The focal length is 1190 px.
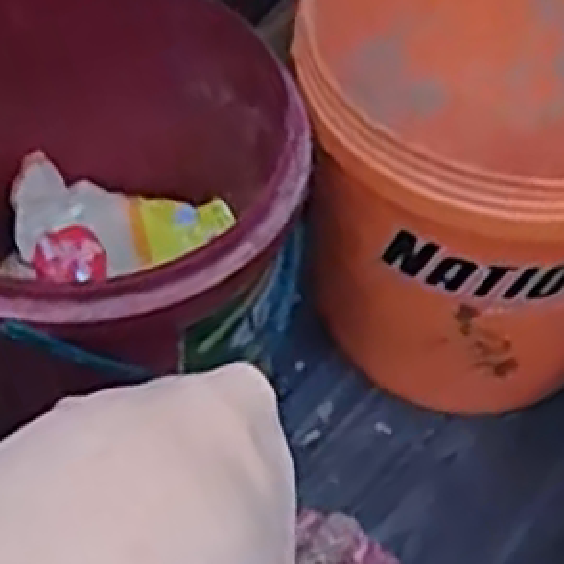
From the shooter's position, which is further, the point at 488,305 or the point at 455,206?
the point at 488,305

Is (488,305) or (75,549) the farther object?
(488,305)

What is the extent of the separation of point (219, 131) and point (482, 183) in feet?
0.856

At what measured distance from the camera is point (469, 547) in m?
0.925

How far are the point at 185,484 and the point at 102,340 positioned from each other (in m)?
0.293

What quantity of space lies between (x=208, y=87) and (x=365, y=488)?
33.5cm

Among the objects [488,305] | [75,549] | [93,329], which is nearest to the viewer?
[75,549]

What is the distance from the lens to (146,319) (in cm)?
71.0

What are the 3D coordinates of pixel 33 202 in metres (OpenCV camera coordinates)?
(-0.191, -0.060, 0.942)

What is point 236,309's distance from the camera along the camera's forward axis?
775 mm

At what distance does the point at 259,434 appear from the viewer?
1.566 feet

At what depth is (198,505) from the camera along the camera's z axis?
0.437m

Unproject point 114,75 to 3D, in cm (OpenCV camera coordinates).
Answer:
(-12.3, -15.2, 90.8)

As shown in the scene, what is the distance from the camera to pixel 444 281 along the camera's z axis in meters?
0.817

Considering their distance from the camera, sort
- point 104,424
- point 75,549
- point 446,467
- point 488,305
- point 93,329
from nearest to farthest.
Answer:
point 75,549
point 104,424
point 93,329
point 488,305
point 446,467

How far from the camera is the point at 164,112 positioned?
93.8 centimetres

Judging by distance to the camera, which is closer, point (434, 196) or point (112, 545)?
point (112, 545)

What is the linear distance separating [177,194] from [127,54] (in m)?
0.133

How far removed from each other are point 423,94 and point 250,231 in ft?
1.140

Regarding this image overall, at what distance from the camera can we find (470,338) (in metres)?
0.868

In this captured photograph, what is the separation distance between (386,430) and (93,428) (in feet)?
1.800

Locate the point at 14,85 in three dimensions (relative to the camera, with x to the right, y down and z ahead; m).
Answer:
(-0.194, -0.142, 0.900)

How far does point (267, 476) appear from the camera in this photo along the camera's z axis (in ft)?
1.548
